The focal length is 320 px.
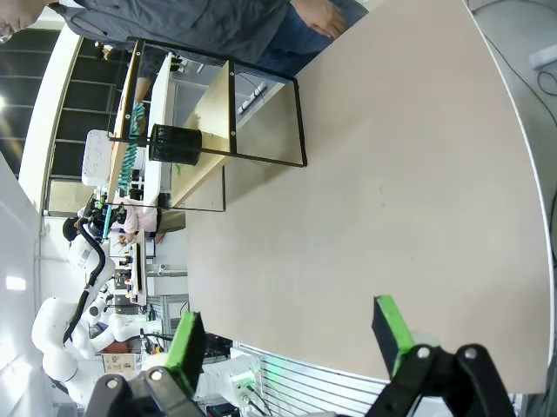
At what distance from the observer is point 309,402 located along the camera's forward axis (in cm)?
76.2

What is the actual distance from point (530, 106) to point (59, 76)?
274.65 inches

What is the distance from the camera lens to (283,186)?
667 millimetres

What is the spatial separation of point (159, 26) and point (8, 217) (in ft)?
13.40

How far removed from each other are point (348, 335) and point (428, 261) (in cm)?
19.5

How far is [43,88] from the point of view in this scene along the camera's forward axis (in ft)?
14.82

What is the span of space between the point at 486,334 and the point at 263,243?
52.2cm

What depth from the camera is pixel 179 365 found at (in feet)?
0.34

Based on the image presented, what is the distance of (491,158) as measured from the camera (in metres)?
0.30

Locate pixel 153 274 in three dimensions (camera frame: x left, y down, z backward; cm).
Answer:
(107.2, 50.6, -250.3)

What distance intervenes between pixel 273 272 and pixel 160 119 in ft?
5.54

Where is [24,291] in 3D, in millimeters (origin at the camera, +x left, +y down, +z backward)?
(4045, 1219, -3701)

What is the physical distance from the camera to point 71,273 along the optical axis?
502.6 cm

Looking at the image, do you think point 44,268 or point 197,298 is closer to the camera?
point 197,298

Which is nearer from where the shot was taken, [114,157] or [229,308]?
[114,157]

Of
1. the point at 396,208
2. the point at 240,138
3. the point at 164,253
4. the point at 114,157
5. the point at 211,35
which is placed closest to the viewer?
the point at 396,208

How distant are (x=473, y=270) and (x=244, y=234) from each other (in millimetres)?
584

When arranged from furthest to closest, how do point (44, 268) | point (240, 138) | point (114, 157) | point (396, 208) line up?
point (44, 268) → point (240, 138) → point (114, 157) → point (396, 208)

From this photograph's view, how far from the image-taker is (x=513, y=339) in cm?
26.0

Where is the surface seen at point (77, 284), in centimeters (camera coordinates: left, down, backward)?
(387.1, 134.0, -506.8)

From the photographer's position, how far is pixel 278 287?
2.182 feet

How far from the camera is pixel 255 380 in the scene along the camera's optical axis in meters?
0.97

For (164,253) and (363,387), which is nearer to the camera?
(363,387)
